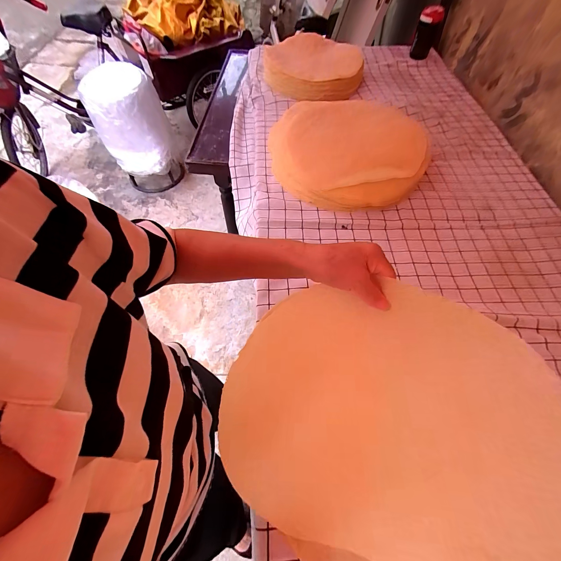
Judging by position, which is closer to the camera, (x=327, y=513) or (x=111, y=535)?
(x=111, y=535)

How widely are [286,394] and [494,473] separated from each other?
21.0 centimetres

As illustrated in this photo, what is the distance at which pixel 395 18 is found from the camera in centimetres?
142.4

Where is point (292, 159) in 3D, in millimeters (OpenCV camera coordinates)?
(33, -327, 697)

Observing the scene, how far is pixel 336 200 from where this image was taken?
643 mm

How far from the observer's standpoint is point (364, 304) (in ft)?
0.991

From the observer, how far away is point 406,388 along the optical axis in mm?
296

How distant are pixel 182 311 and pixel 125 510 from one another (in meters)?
1.249

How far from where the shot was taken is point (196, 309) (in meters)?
1.359

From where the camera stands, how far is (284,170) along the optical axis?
704 mm

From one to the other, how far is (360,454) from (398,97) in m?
1.091

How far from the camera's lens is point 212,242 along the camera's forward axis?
13.46 inches

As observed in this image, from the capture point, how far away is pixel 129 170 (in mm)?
1600

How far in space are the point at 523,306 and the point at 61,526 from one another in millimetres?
752

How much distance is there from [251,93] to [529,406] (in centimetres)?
110.8

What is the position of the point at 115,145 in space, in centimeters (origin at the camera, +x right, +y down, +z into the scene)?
(-94.1, -77.1, 146.8)

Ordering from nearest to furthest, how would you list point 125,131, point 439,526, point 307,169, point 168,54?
point 439,526 → point 307,169 → point 125,131 → point 168,54

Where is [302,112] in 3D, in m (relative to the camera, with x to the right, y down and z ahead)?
(0.063, -0.494, 0.758)

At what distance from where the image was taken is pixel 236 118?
0.924 metres

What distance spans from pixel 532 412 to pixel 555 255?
59.9 cm

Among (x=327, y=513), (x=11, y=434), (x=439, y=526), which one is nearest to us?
(x=11, y=434)

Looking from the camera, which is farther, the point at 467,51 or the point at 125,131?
the point at 125,131

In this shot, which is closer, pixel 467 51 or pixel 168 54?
pixel 467 51
